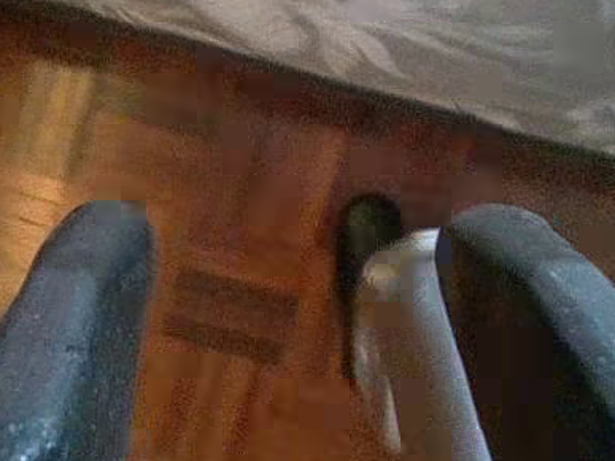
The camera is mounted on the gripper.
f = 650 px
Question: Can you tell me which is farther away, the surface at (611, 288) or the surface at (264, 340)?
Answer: surface at (264, 340)

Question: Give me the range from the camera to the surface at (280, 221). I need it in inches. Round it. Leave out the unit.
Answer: 27

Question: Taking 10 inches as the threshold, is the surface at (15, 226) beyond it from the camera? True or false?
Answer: true

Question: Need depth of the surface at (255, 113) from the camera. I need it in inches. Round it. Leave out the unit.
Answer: 26

